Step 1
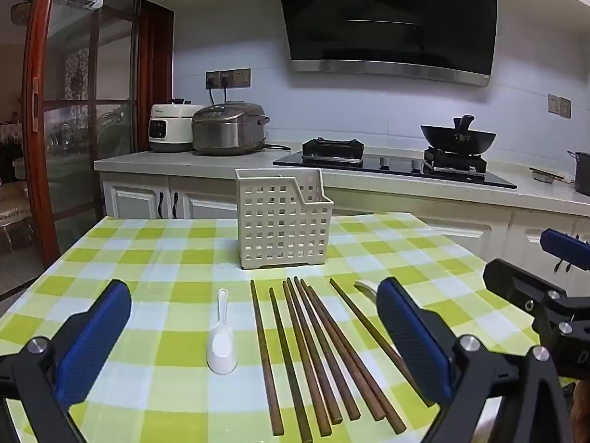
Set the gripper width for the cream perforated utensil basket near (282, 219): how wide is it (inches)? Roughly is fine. 6 inches
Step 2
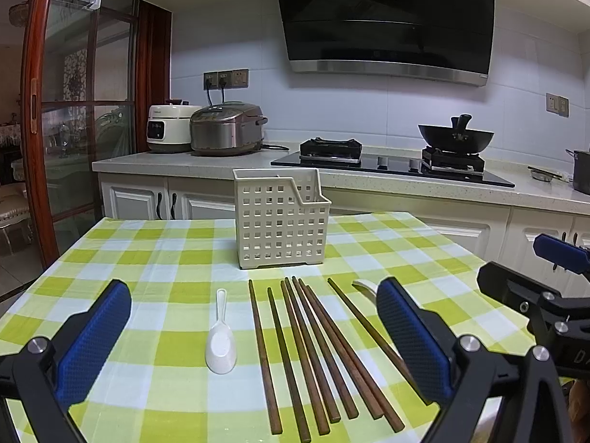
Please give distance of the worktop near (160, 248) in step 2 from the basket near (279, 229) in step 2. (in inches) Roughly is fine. 10 inches
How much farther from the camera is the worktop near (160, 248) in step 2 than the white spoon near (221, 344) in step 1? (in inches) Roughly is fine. 11 inches
